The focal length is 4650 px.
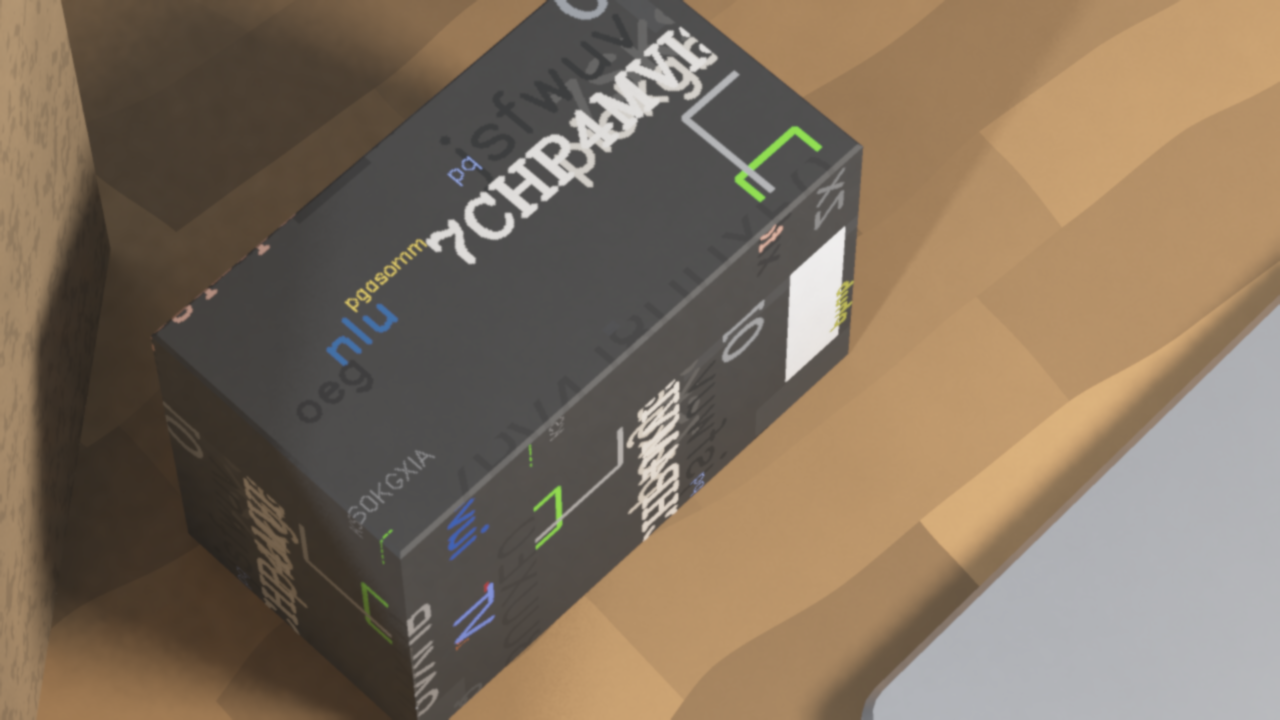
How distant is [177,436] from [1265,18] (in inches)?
9.98

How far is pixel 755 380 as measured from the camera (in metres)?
0.900

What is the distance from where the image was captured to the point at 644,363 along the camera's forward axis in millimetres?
850

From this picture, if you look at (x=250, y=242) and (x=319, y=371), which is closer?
(x=319, y=371)

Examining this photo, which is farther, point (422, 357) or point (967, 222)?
point (967, 222)

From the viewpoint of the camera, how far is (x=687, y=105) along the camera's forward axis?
86.7 cm

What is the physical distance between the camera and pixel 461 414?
0.835 meters

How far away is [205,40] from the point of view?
0.970 metres

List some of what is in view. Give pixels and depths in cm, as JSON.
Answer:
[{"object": "box", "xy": [512, 342], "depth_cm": 84.2}]

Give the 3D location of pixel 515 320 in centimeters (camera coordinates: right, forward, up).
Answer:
(-2.3, 84.4, 0.7)

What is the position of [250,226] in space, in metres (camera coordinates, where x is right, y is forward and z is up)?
(-0.079, 0.948, 0.027)

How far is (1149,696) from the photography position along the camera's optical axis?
0.882 meters

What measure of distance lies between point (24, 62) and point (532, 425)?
11.2 cm

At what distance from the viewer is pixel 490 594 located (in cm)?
86.6

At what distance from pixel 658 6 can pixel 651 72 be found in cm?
1.5

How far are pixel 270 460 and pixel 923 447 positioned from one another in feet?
0.485

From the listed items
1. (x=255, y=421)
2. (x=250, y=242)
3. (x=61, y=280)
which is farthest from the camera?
(x=250, y=242)

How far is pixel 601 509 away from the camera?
882 millimetres
